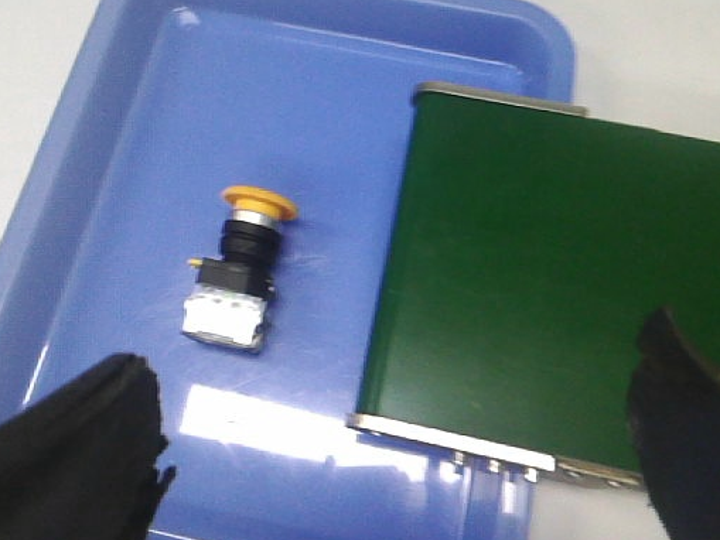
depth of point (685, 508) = 0.087 metres.
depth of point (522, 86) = 0.387 metres.
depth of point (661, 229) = 0.293 metres.
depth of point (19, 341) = 0.338 metres.
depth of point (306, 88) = 0.391 metres.
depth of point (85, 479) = 0.082 metres.
